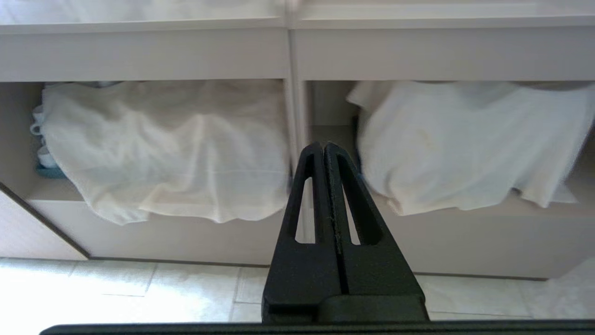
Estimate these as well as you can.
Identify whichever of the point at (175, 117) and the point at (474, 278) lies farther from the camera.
point at (474, 278)
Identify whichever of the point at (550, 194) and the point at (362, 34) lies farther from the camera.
point at (550, 194)
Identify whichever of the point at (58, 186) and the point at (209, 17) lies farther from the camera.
point at (58, 186)
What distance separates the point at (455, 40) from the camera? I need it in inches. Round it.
17
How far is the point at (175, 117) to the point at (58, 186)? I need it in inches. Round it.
18
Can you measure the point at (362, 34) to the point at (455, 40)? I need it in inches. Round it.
5
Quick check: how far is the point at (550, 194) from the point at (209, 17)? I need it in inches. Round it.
34
